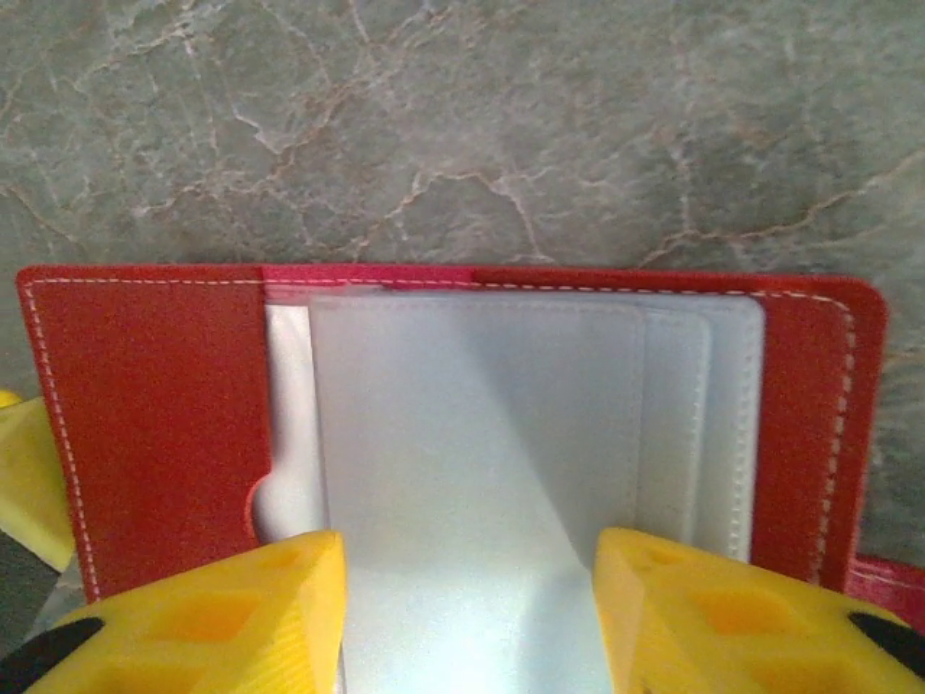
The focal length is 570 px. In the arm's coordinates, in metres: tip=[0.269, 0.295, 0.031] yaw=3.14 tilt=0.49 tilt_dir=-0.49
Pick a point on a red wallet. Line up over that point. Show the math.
Red wallet: at (152, 350)
Going straight down, the gripper lands at: (483, 537)
Offset right in the picture ≈ -0.073 m
Offset up in the picture ≈ 0.027 m
Picture right, in the arm's axes = (cos(yaw), sin(yaw)) = (cos(3.14), sin(3.14)) = (-1.000, 0.002)
Picture up, in the arm's axes = (-sin(yaw), cos(yaw)) = (-0.002, -1.000)
Move = offset right * picture right + offset up * picture up = -0.073 * (-1.000, 0.002) + 0.027 * (-0.002, -1.000) = (0.073, -0.027) m
New position = tip + move = (0.269, 0.295) + (0.073, -0.027) = (0.342, 0.268) m
Distance to move = sqrt(0.073^2 + (-0.027)^2) = 0.078 m
Lined up already (within 0.02 m)? 0.078 >= 0.02, so no
